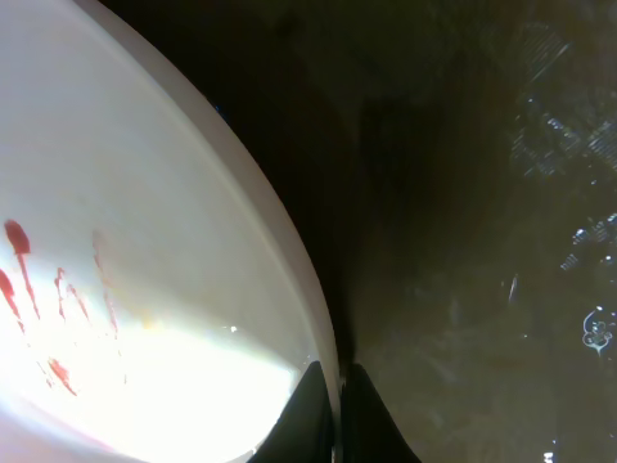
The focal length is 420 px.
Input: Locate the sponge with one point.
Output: not in frame
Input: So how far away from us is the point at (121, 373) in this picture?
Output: 0.137 m
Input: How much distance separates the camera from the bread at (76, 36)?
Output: can't see any bread
